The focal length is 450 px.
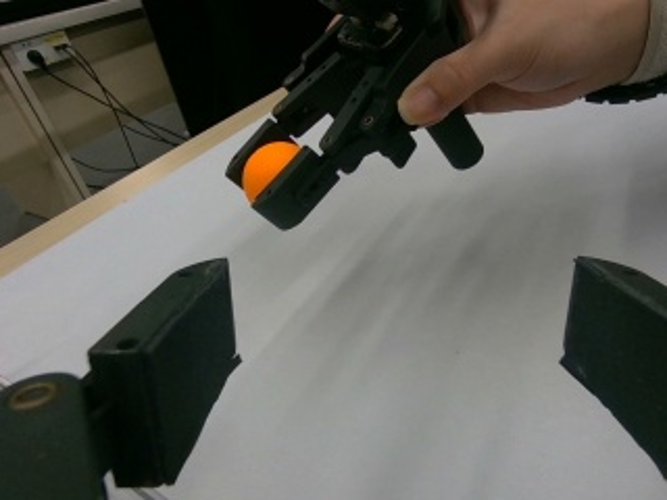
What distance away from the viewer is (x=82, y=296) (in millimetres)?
344

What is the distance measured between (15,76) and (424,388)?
4.526 feet

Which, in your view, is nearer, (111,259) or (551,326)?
(551,326)

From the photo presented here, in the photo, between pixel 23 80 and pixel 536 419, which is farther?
pixel 23 80

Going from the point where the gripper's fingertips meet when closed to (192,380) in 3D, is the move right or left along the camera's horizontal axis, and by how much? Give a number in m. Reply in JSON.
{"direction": "left", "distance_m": 0.042}

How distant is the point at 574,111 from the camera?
48.9cm

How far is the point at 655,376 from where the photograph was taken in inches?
2.76

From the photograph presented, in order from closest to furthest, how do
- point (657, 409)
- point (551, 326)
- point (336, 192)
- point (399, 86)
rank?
point (657, 409) → point (399, 86) → point (551, 326) → point (336, 192)

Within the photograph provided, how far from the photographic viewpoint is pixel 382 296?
0.294 m

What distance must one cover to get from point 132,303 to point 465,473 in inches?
9.76

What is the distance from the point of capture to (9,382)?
281 mm

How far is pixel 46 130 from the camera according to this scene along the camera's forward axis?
1271 millimetres

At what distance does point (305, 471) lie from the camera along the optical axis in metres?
0.208

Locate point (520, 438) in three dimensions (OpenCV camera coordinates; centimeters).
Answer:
(8.7, 8.8, 20.4)

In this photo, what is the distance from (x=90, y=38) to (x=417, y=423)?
58.18 inches

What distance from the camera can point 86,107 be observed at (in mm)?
1348

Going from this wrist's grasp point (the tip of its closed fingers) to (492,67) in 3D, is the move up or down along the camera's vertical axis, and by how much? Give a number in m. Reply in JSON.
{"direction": "up", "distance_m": 0.091}

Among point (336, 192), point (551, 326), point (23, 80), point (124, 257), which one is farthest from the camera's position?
point (23, 80)

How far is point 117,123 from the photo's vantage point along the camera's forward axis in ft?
4.666

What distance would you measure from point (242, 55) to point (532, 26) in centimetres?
118.7

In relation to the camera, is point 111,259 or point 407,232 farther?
point 111,259

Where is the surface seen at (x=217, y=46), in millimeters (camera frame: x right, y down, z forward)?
(-322, -570, 1289)

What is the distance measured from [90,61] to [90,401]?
4.994 feet

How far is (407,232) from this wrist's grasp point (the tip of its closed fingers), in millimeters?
241

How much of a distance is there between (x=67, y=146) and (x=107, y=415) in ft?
4.908

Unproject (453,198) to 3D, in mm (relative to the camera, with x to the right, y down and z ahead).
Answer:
(102, -43, 378)

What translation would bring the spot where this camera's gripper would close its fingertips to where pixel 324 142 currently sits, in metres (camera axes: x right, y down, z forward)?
(-0.021, -0.058, 0.100)
